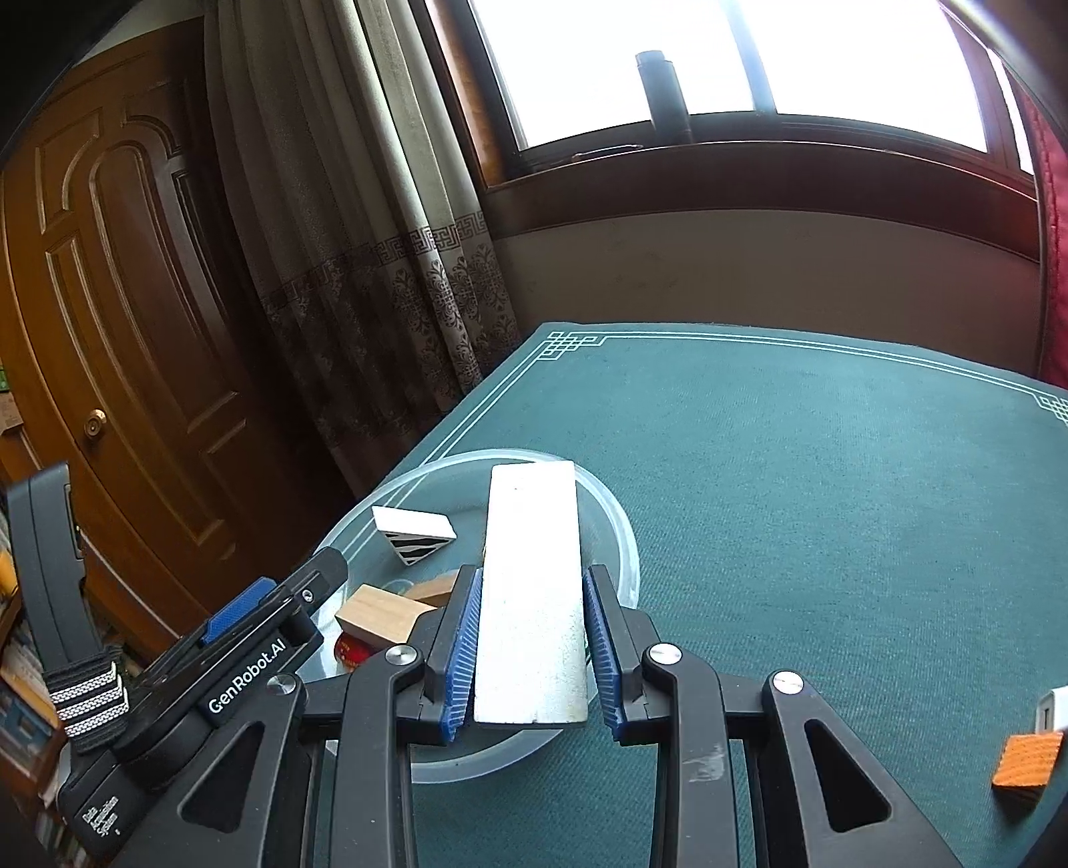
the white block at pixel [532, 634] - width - 1.1 inches.
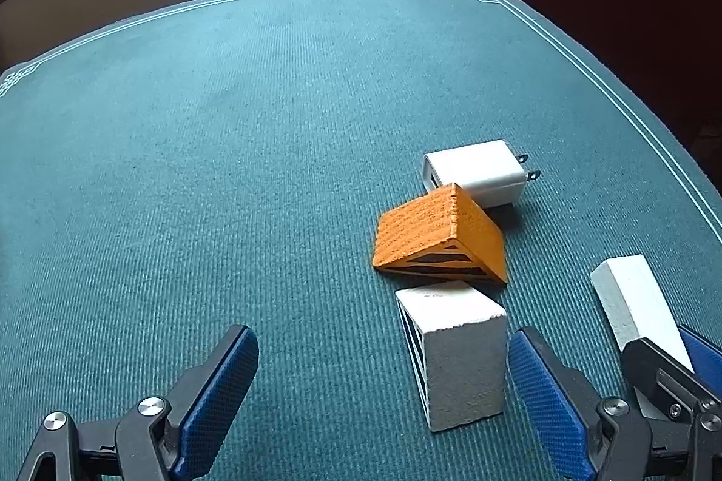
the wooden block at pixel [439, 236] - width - 1.5 inches.
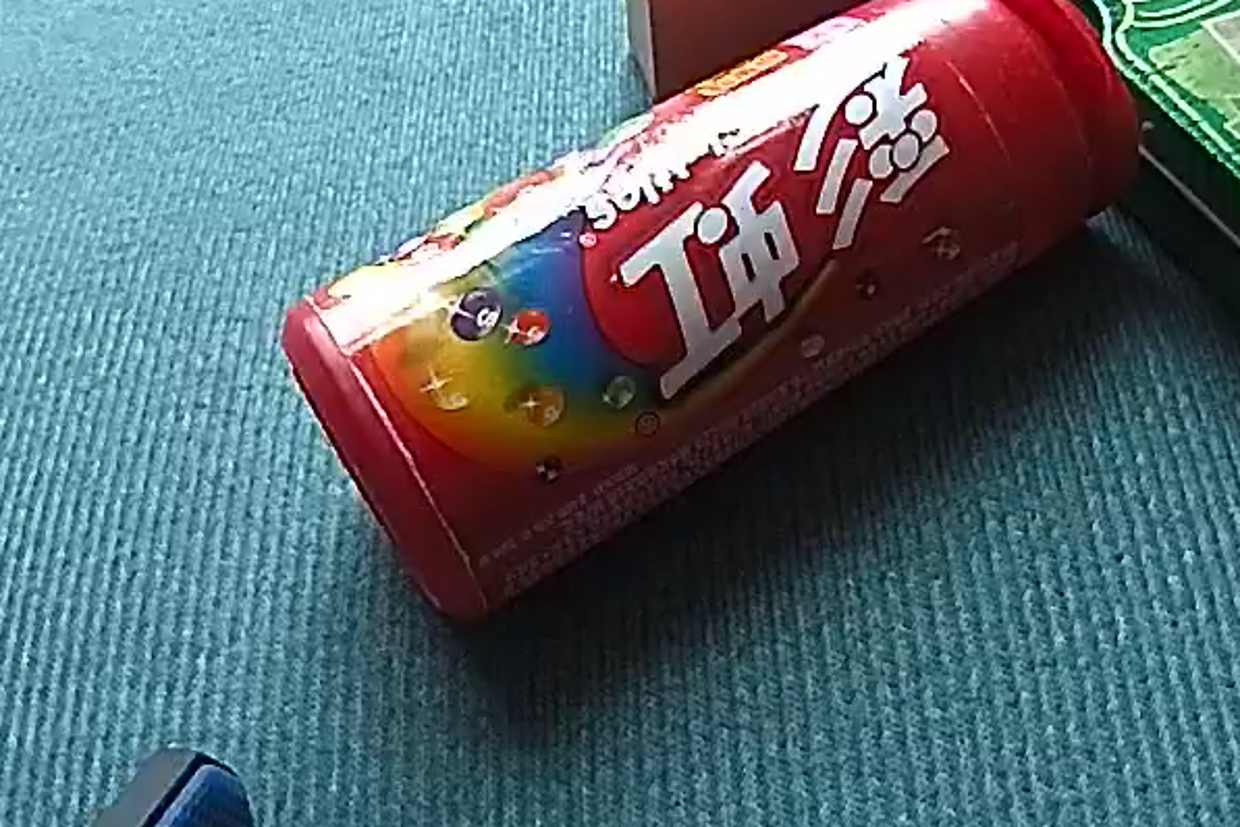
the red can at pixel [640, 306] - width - 1.3 inches.
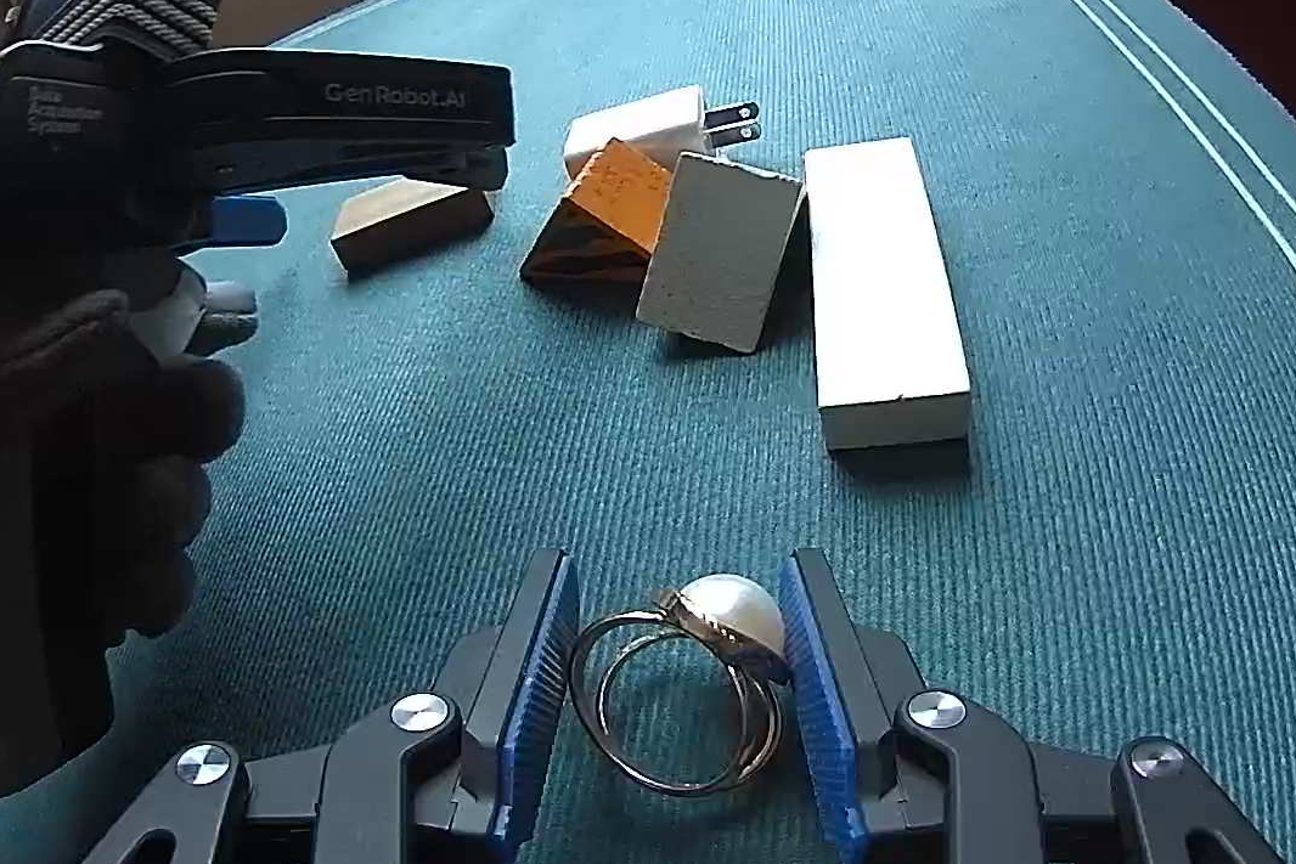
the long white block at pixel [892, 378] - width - 1.1 inches.
